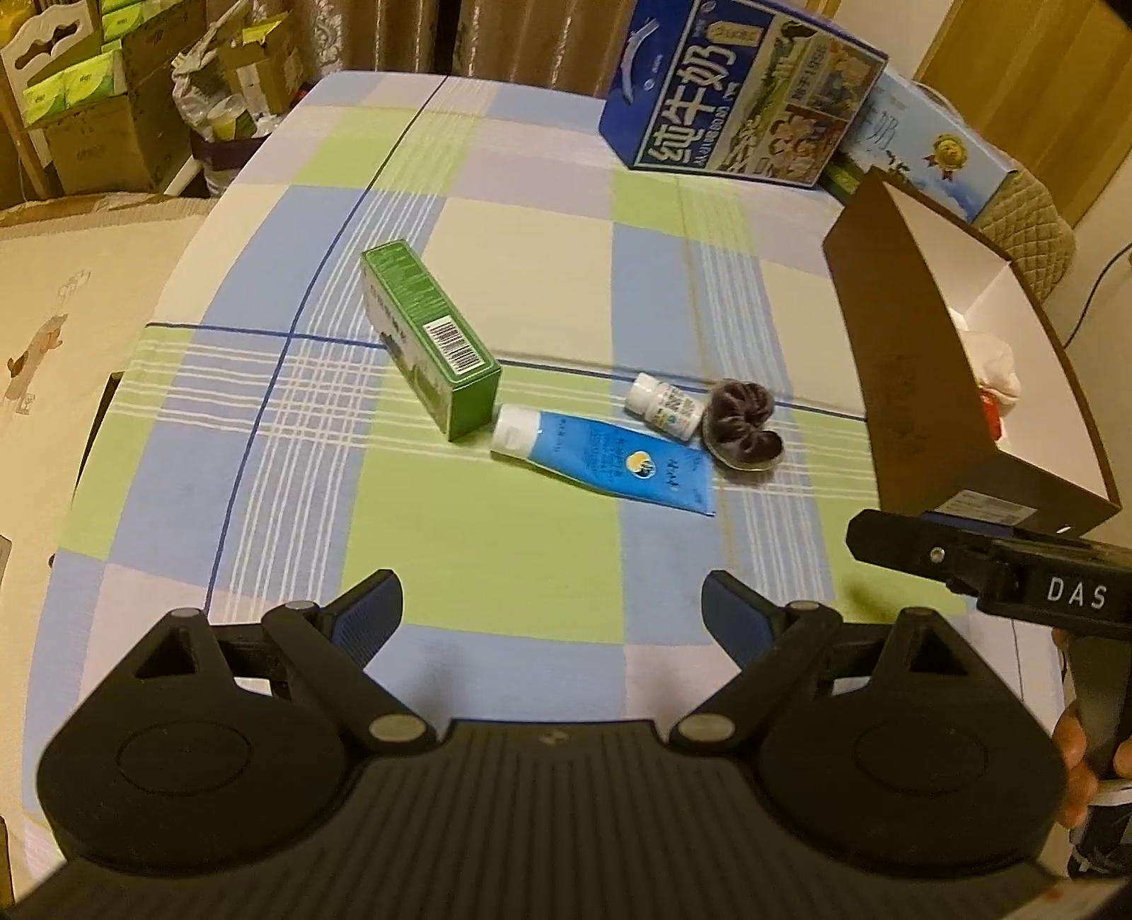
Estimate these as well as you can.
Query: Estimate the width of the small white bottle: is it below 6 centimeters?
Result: yep
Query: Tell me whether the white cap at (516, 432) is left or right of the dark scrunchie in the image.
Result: left
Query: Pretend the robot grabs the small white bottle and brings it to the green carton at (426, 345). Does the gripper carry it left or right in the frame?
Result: left
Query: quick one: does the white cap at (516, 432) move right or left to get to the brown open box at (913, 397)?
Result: right
